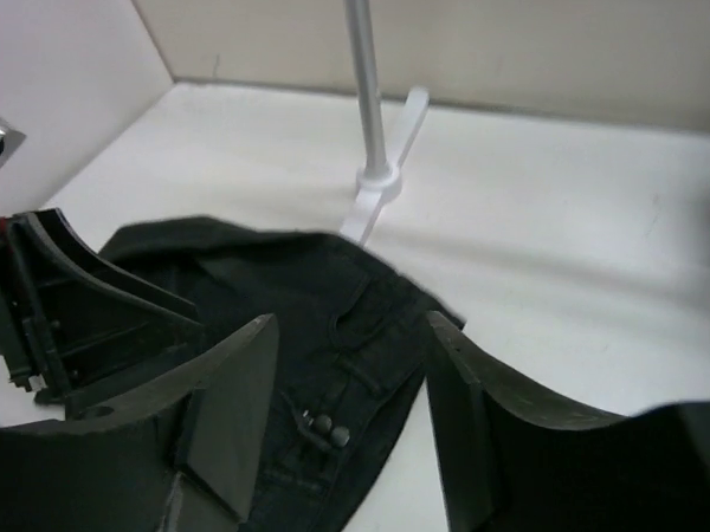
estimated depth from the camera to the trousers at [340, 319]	18.7 inches
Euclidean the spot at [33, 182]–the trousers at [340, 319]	23.1 inches
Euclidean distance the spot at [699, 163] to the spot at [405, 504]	20.0 inches
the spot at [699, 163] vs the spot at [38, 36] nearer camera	The spot at [699, 163]
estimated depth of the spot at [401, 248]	21.2 inches
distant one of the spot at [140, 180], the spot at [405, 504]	The spot at [140, 180]
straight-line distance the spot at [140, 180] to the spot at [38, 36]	9.9 inches
